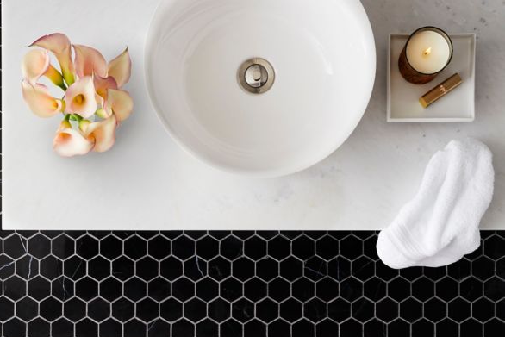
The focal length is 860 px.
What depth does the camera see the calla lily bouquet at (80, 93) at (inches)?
52.1 in, roughly.
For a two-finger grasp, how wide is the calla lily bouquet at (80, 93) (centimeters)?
Looks like 16.7 cm.
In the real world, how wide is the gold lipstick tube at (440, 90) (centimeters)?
Probably around 1.8 cm.
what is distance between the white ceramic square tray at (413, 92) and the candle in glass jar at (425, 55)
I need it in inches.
They're about 2.6 in apart.
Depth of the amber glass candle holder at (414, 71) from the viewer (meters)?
The depth is 1.379 m.
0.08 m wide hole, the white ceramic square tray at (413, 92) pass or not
No.
